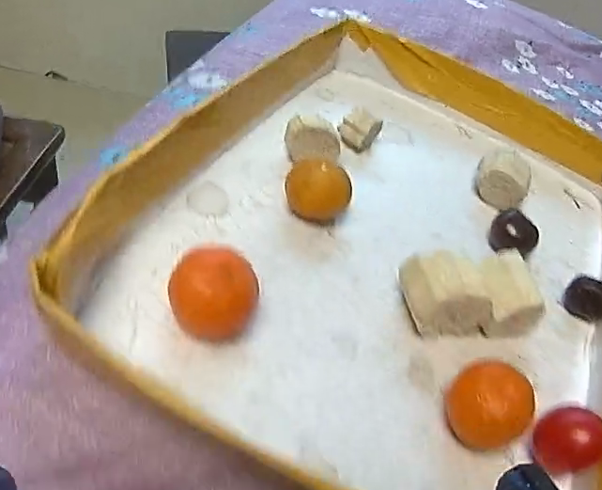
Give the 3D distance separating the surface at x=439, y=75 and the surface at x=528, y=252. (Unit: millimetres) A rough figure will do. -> roughly 157 mm
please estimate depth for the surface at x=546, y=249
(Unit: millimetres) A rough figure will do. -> roughly 319 mm
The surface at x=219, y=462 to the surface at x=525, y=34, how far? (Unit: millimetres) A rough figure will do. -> roughly 567 mm
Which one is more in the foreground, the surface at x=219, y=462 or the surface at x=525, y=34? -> the surface at x=219, y=462
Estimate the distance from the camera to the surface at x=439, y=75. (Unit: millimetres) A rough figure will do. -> roughly 392 mm
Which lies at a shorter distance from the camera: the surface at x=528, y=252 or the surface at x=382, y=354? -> the surface at x=382, y=354
